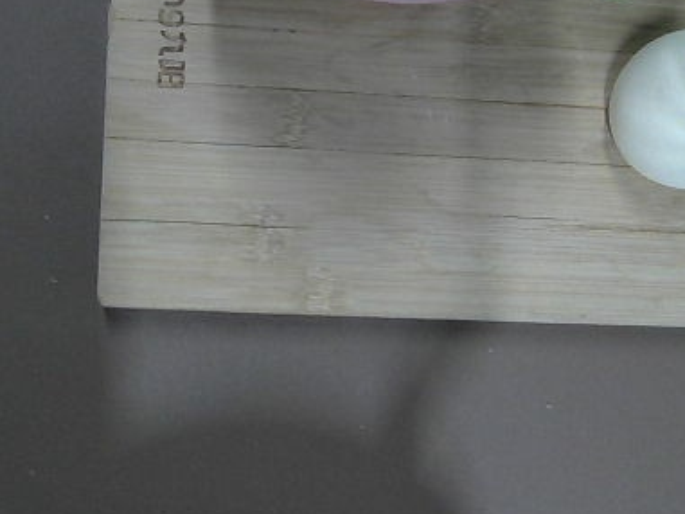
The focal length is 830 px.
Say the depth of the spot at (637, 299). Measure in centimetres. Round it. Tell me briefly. From where the picture was taken, the spot at (637, 299) is about 33 cm away.
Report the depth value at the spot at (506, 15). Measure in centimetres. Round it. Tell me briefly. Along the camera's viewing axis, the spot at (506, 15) is 32 cm out.
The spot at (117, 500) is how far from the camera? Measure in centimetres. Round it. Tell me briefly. From the viewpoint of this photo, the spot at (117, 500) is 34 cm away.
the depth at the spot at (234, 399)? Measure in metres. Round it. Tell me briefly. The spot at (234, 399) has a depth from the camera of 0.34 m.
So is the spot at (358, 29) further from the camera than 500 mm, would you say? no
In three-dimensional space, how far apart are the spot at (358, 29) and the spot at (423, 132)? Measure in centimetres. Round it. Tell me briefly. The distance separating the spot at (358, 29) and the spot at (423, 132) is roughly 5 cm.
